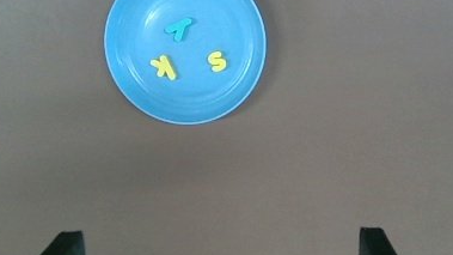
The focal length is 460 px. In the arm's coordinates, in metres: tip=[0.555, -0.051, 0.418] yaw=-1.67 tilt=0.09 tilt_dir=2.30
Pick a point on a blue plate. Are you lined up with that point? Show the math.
Blue plate: at (226, 10)
Spot straight below the gripper: (264, 63)
Offset right in the picture ≈ -0.047 m
Offset up in the picture ≈ 0.064 m
Picture right, in the arm's axes = (cos(yaw), sin(yaw)) = (cos(-1.67), sin(-1.67)) = (-0.099, -0.995)
Picture up, in the arm's axes = (-sin(yaw), cos(yaw)) = (0.995, -0.099)
Move = offset right × picture right + offset up × picture up = -0.047 × (-0.099, -0.995) + 0.064 × (0.995, -0.099) = (0.068, 0.040) m
Goal = tip + move = (0.555, -0.051) + (0.068, 0.040) = (0.623, -0.011) m
Distance to move = √(0.068² + 0.040²) = 0.079 m
Lined up (within 0.02 m)? 0.079 ≥ 0.02, so no
